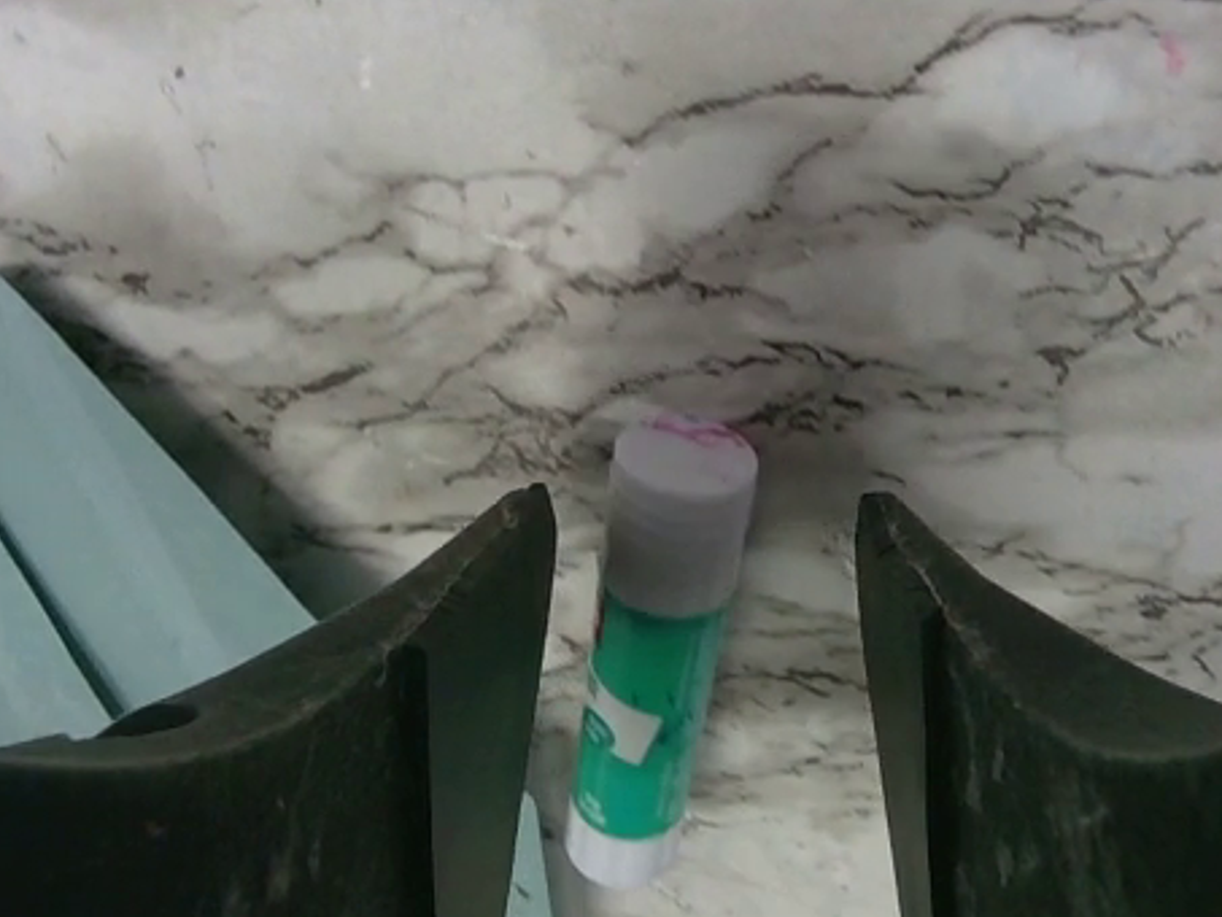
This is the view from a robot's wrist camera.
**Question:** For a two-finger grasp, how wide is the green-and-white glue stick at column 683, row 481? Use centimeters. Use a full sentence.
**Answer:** From the image, the width of the green-and-white glue stick at column 683, row 481 is estimated at 1.8 cm.

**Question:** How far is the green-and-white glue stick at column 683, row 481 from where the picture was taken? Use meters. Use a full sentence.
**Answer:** From where the picture was taken, the green-and-white glue stick at column 683, row 481 is about 0.140 m away.

